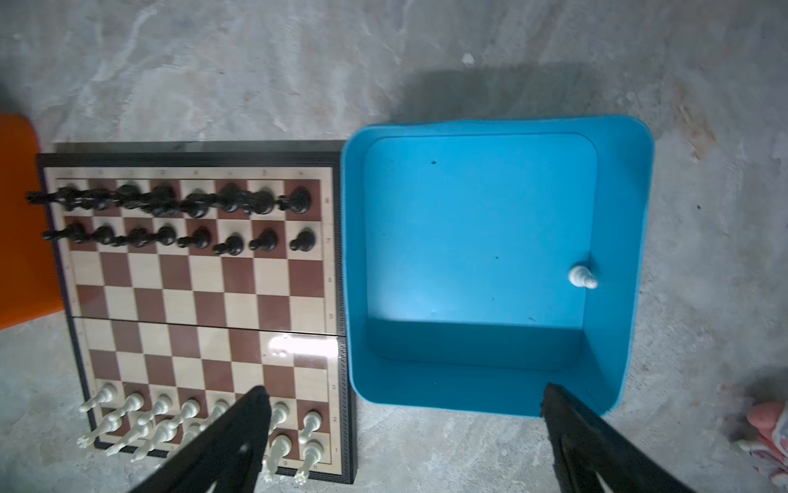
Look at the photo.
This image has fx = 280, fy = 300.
Should the camera swing left or right to carry the board at <190, 324> away from the centre of the view?
=> right
To set a sponge in the opposite half of the image from the part of the board at <190, 324>, should the robot put it in the left or right half?
=> right
